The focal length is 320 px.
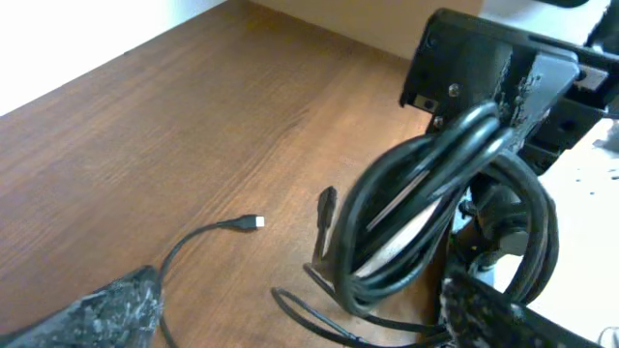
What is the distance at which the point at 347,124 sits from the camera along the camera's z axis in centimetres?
64.7

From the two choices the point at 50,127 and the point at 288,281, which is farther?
the point at 50,127

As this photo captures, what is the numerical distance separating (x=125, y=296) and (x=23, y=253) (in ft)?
1.454

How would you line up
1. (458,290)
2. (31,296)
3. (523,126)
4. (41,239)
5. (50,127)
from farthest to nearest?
(50,127)
(41,239)
(31,296)
(523,126)
(458,290)

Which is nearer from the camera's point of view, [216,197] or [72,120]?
[216,197]

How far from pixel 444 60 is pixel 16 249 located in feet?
1.680

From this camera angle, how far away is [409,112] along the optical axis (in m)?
0.712

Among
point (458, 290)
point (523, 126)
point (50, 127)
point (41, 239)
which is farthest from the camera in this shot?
point (50, 127)

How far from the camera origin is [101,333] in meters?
0.066

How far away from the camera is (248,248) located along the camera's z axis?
43.7 cm

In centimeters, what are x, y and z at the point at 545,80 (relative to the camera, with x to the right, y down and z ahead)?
(10.3, -4.1, 13.6)

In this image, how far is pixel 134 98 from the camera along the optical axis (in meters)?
0.595

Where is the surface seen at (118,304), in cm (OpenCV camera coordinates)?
(-4.4, 3.0, 7.2)

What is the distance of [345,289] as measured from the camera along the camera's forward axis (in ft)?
0.340

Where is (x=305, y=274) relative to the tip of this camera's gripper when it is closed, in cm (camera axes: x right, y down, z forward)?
(-0.6, 10.2, 33.3)

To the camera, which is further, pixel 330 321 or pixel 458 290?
pixel 330 321

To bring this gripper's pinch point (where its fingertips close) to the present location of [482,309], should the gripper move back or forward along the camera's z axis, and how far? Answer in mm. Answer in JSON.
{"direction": "back", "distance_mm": 17}

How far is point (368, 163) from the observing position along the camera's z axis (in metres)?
0.584

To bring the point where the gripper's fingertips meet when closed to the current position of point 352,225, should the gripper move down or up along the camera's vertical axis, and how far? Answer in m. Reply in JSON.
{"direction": "up", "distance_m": 0.018}

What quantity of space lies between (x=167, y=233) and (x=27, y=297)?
159mm

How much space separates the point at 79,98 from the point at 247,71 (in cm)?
32.8

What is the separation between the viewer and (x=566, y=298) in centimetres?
46.0

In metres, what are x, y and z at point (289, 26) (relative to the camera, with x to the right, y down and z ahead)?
(-0.058, -0.419, 0.886)

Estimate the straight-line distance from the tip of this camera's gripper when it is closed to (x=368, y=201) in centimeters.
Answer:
3.2

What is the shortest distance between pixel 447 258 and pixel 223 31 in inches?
29.19

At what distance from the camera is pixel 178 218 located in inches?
17.69

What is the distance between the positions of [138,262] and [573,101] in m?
0.456
